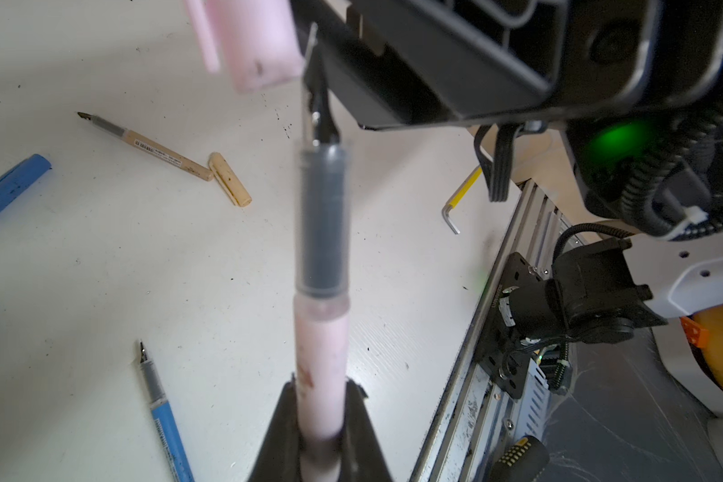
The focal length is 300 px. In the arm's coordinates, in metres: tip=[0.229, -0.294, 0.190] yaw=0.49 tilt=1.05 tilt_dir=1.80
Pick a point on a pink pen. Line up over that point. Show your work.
Pink pen: at (322, 356)
Going straight down, the gripper lands at: (221, 411)
Gap right in the image ~ -0.015 m (measured parallel to the ground, though from here the point appears right of the landing spot)
Gap up in the image ~ 0.007 m
Image right, in the arm's axes = (cos(yaw), sin(yaw)) = (cos(0.49), sin(0.49)) = (0.882, 0.471)
Image up, in the arm's axes = (-sin(yaw), cos(yaw)) = (-0.471, 0.882)
Move = gap right * image right + gap up * image up = -0.015 * (0.882, 0.471) + 0.007 * (-0.471, 0.882) = (-0.017, -0.001) m
Goal = tip + move = (0.229, -0.294) + (-0.017, -0.001) = (0.212, -0.295) m
Distance to move = sqrt((-0.017)**2 + (-0.001)**2) = 0.017 m
Lined up before the move (within 0.02 m)? 0.017 < 0.02, so yes
